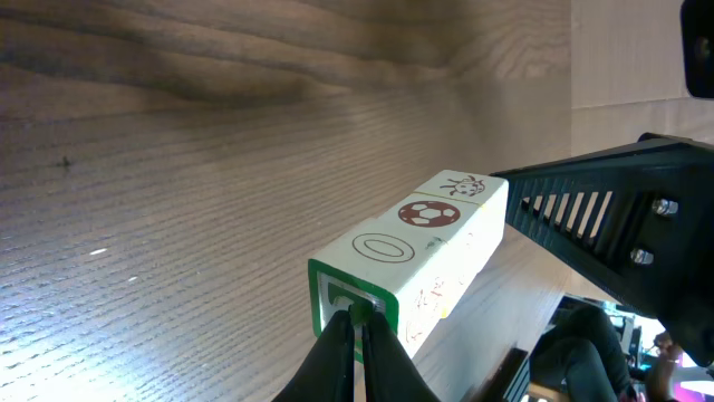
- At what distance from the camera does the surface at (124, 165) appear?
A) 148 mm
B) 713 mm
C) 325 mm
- A)
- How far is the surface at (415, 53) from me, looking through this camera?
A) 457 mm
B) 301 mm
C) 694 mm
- B)
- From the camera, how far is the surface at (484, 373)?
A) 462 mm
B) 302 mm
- A)
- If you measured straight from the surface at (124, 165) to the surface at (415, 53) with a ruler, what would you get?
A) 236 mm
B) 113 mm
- A)
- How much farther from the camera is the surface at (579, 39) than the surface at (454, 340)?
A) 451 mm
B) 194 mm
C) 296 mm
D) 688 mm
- C)
